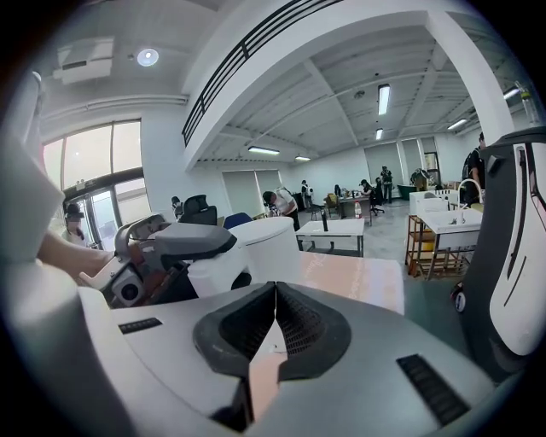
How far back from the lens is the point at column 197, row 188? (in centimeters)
356.4cm.
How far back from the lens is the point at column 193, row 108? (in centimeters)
232.6cm.
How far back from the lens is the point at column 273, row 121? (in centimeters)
251.1cm.
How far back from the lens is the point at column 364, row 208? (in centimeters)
302.5cm.
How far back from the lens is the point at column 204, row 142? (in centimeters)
217.0cm.
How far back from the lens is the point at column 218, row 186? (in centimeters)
404.4cm.
